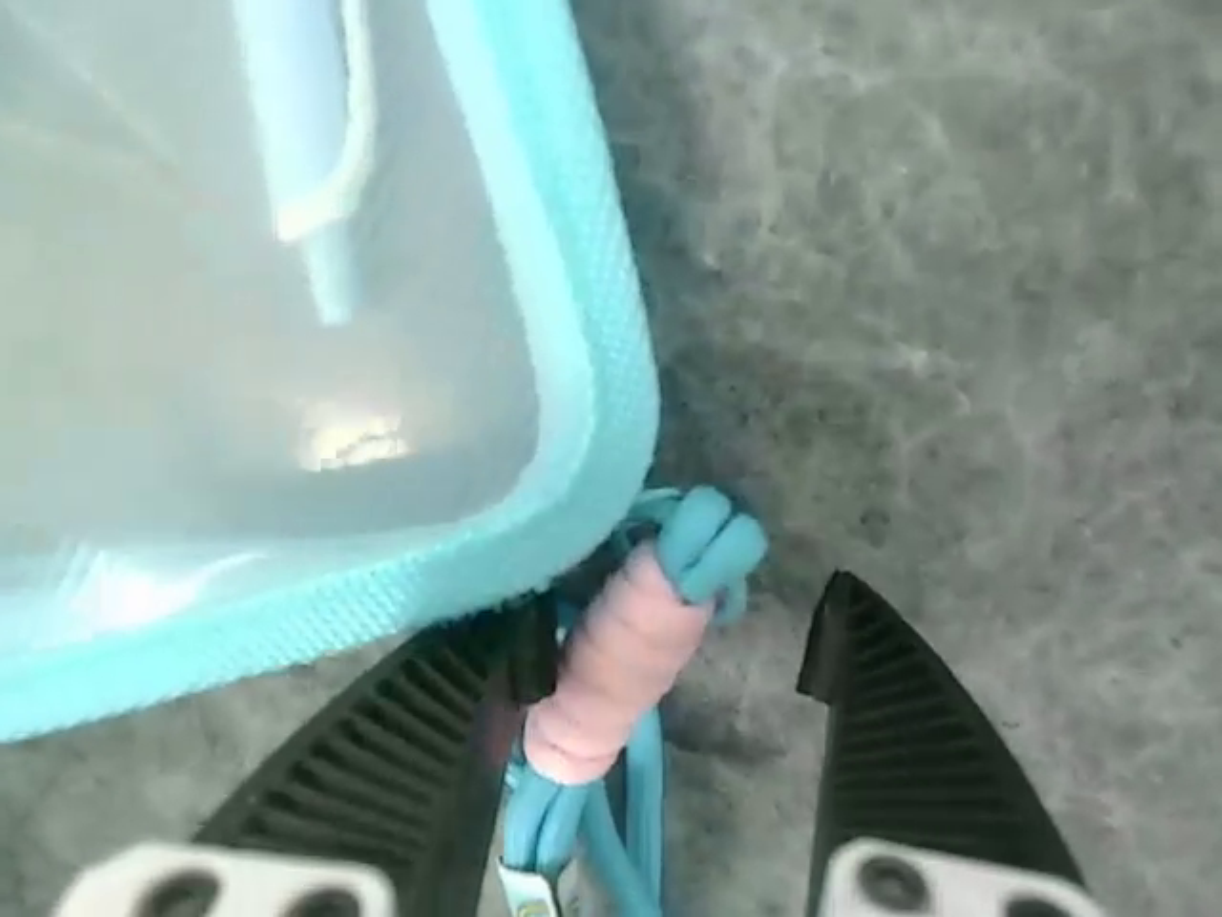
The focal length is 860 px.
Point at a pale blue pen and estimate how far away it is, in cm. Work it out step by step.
Location: (308, 52)
Endpoints: (263, 164), (373, 153)
Size in the image = √((373 - 263)² + (164 - 153)²) = 111 px
Real size ≈ 1.5 cm
Depth = focal length · real size / size in the image = 860 · 1.5 / 111 = 11.6 cm
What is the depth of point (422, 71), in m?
0.110
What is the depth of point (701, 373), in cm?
11.8
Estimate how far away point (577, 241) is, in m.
0.106
